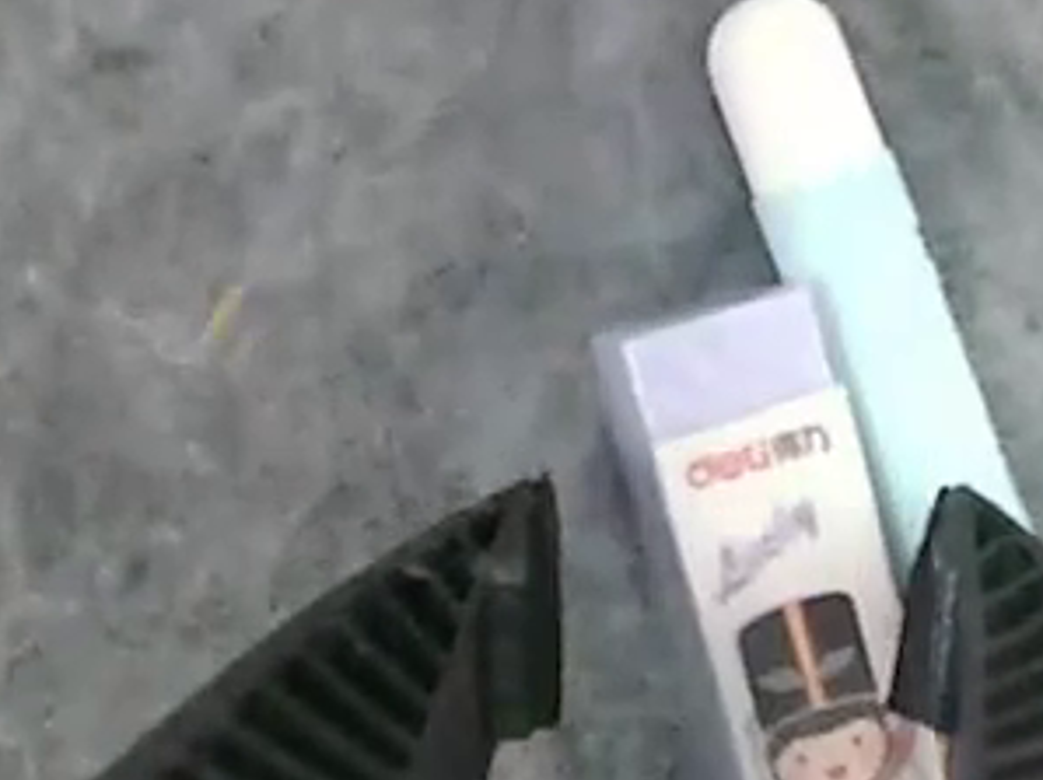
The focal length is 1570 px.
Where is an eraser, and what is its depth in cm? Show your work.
Position in the image: (785, 722)
Opposite edges: (683, 712), (889, 658)
Size in the image = sqrt((889 - 683)^2 + (712 - 658)^2) = 213 px
Actual size ≈ 1.9 cm
Distance from the camera = focal length * actual size / size in the image = 1570 * 1.9 / 213 = 14.0 cm
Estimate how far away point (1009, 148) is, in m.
0.136
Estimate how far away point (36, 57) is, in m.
0.127
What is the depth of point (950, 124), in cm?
13.5
